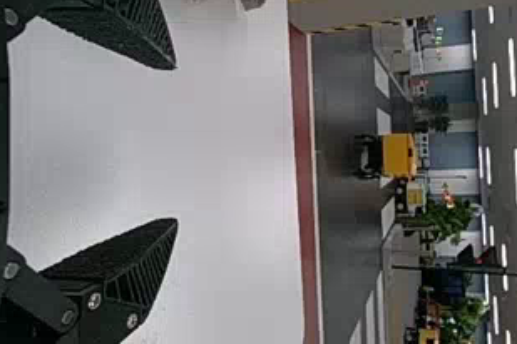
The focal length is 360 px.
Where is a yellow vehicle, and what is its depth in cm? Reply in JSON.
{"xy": [387, 151], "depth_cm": 474.6}
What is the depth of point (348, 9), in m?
2.523
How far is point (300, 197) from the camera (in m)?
2.828
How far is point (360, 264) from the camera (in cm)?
475.9
